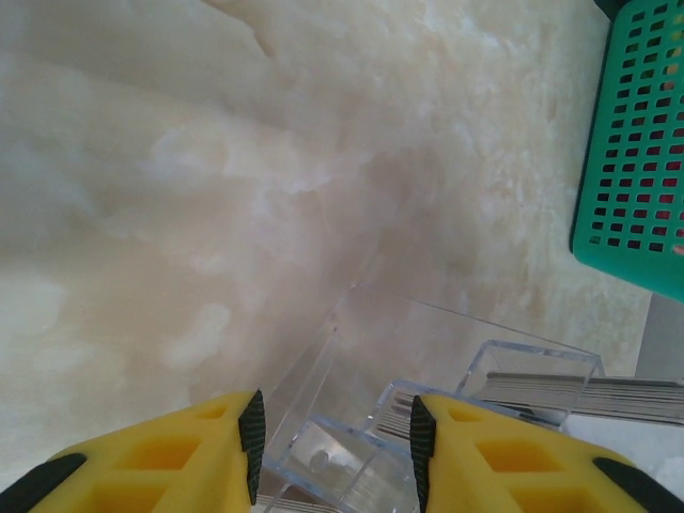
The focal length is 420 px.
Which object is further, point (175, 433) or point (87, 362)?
point (87, 362)

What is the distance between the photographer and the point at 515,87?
244 mm

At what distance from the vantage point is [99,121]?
4.44 inches

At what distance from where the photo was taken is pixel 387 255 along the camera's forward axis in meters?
0.20

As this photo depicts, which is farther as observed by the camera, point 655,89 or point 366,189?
point 655,89

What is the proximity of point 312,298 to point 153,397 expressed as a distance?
0.223 feet

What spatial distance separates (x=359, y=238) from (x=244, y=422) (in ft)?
0.38

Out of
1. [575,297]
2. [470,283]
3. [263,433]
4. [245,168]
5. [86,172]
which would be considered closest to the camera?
[263,433]

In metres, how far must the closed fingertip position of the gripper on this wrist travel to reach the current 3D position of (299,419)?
0.09

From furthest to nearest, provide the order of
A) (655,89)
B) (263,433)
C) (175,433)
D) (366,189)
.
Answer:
(655,89) → (366,189) → (263,433) → (175,433)

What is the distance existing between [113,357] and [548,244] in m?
0.29

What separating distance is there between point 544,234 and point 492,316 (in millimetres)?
79

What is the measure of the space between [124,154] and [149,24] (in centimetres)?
3.7

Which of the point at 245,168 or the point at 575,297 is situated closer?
the point at 245,168

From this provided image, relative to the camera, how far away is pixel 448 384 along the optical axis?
0.25 metres

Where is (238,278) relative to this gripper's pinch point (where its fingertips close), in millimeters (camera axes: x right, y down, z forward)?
(-35, -28, 55)

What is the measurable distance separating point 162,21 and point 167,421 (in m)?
0.11

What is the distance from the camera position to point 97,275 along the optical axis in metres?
0.12

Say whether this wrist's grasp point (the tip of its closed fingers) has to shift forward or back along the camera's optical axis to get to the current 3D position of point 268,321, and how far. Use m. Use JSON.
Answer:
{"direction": "forward", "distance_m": 0.066}

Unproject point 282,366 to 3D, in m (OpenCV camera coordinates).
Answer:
(-0.021, 0.042, 0.168)

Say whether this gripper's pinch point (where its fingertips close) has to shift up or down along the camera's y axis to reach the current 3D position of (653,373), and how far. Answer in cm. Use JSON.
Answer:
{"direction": "down", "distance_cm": 12.9}

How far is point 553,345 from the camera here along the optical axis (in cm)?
34.5

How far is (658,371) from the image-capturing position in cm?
59.3

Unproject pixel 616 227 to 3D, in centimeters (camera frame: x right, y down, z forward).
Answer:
(20.2, -2.4, 29.9)

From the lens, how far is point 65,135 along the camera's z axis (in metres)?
0.11

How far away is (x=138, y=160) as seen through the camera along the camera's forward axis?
121 mm

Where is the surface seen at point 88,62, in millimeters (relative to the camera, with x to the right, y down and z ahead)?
(-65, -52, 109)
